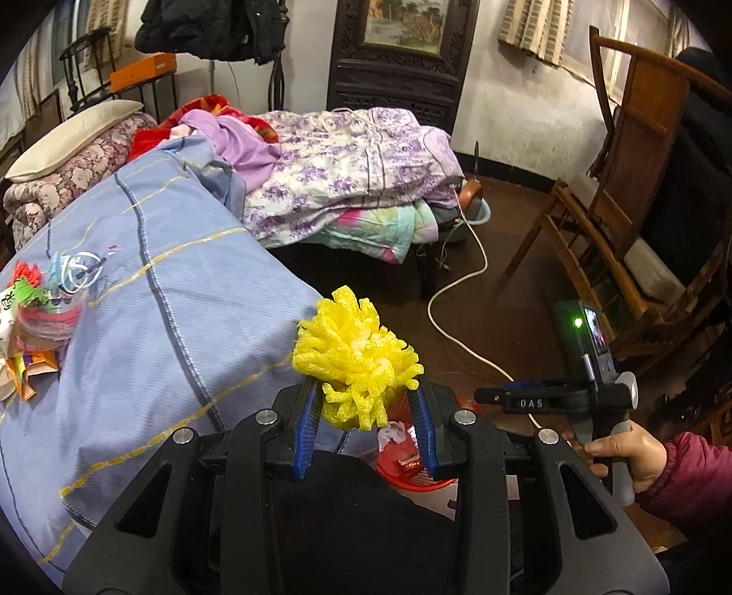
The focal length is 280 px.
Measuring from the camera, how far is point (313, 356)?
9.1cm

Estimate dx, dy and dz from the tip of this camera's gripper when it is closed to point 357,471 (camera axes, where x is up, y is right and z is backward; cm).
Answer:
(-12.5, -0.8, -8.4)

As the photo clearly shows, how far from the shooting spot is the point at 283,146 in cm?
81.2

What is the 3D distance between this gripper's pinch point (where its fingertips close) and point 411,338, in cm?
66.7

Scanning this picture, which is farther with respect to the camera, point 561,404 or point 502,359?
point 502,359

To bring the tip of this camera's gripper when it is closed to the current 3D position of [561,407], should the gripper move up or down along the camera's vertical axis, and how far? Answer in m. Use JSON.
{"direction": "down", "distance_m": 0.059}

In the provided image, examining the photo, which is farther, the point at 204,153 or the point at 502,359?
the point at 502,359

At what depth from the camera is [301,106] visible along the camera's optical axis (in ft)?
4.105

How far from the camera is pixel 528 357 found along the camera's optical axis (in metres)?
0.774

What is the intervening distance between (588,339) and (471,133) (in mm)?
1592

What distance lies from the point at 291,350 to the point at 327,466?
0.107 meters

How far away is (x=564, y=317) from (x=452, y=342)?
59.7 cm

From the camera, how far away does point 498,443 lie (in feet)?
0.198

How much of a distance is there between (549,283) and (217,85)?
1.859 meters

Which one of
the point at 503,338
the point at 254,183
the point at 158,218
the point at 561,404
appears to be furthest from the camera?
the point at 503,338

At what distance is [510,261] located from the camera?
0.995 metres

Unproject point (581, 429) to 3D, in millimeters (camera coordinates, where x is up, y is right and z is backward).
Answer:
(-117, 184, -167)

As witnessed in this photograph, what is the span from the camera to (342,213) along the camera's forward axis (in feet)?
1.969

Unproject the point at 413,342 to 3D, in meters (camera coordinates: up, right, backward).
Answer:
(-0.138, 0.130, -0.771)

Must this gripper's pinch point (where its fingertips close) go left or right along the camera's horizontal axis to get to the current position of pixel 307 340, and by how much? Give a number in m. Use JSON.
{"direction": "left", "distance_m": 0.021}

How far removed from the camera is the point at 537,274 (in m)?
1.037

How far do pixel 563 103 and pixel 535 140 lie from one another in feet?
1.139

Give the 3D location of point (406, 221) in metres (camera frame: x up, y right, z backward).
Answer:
(0.160, 0.090, -0.620)

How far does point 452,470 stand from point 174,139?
0.653m

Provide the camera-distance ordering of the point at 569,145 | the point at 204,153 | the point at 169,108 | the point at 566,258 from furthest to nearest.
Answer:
the point at 569,145 → the point at 169,108 → the point at 566,258 → the point at 204,153

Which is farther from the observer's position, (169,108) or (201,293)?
(169,108)

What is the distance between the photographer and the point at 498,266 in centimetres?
102.9
